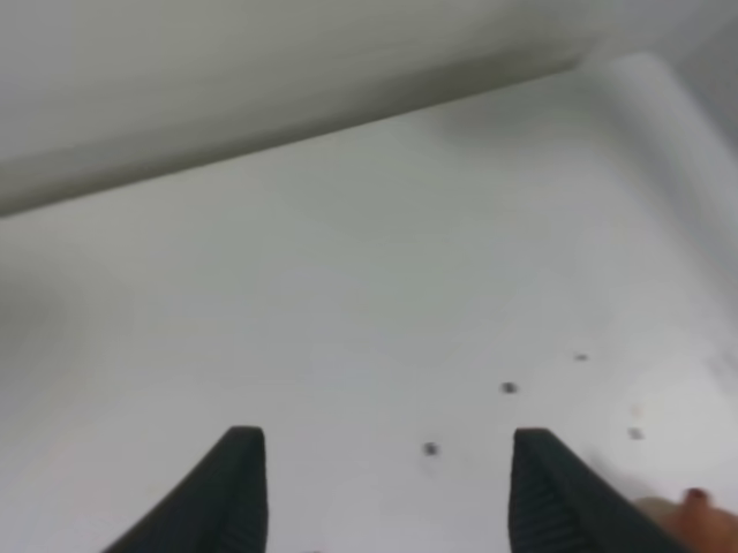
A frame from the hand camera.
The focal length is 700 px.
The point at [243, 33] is 2.6 centimetres above the tabletop.
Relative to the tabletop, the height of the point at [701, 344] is 0.0 centimetres.
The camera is 28.7 centimetres above the tabletop.
